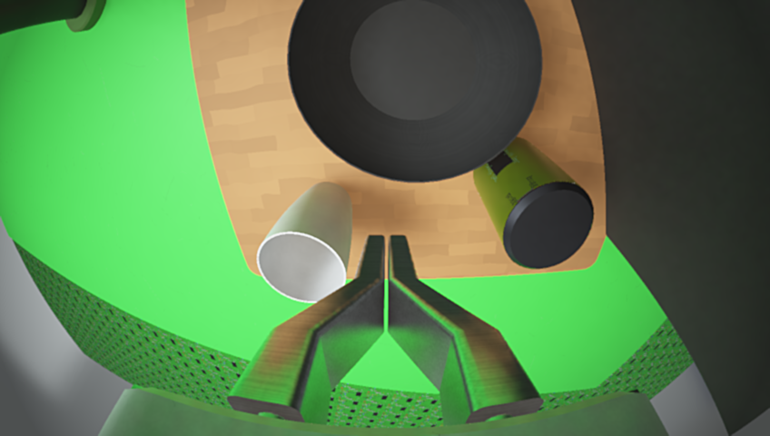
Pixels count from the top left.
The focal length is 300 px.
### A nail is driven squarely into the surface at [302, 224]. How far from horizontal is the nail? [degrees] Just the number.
1

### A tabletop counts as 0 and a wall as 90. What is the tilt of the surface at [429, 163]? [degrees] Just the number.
65

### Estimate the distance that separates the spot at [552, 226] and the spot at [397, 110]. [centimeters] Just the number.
16.1

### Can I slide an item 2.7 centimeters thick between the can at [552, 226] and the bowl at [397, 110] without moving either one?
no

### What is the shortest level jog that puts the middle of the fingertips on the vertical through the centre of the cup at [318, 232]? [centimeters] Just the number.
10.3

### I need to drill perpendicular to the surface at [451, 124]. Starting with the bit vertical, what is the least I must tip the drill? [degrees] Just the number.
50

